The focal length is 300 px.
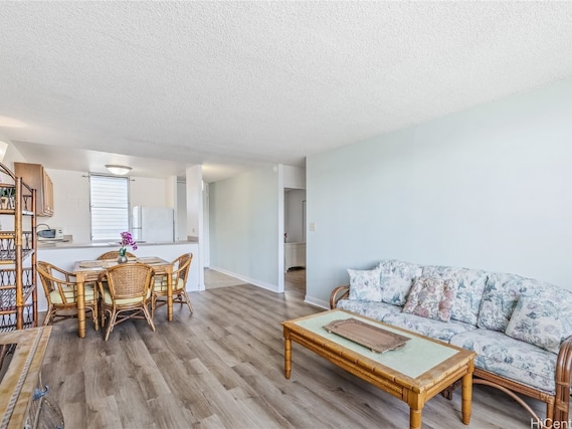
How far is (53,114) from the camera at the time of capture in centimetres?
284

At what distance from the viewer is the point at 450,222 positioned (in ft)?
9.53

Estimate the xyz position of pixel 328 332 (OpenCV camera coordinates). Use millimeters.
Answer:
(314, 867, 2180)

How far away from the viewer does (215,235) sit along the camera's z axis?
755 cm

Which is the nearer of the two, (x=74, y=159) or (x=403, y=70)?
(x=403, y=70)

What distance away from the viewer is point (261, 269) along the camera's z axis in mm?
5788

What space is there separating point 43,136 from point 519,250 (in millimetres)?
5106

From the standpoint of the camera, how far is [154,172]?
20.8 feet

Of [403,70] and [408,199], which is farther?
[408,199]

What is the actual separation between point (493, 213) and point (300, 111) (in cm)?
197

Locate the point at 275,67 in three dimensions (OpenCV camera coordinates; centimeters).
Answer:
(-6, -98, 198)

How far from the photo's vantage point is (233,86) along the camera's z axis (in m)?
2.27

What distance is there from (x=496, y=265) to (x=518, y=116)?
4.23 ft

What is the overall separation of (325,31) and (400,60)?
1.98 ft

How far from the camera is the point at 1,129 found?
129 inches

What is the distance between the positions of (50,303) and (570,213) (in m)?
4.97

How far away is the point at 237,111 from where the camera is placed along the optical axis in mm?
2765

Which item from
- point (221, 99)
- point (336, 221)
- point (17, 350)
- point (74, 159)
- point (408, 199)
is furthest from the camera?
point (74, 159)

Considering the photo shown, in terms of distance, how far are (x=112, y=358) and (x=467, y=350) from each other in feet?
9.70

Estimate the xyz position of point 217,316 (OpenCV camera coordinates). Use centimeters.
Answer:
(-89, 135, 392)

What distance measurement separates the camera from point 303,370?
99.0 inches

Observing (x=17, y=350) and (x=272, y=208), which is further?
(x=272, y=208)

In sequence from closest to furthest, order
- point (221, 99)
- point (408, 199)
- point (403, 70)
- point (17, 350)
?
point (17, 350) → point (403, 70) → point (221, 99) → point (408, 199)
